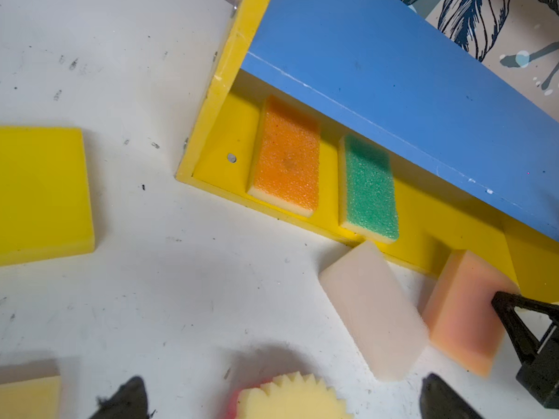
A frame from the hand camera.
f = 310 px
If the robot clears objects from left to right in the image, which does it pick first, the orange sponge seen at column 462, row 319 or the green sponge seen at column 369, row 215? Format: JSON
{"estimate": "the green sponge"}

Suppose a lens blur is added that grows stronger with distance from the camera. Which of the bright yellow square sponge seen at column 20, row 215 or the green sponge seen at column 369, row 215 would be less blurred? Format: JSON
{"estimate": "the bright yellow square sponge"}

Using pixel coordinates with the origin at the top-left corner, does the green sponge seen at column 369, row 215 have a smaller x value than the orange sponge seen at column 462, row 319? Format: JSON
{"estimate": "yes"}

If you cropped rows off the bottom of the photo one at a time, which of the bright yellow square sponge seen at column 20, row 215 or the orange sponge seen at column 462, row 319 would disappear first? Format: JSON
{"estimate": "the orange sponge"}

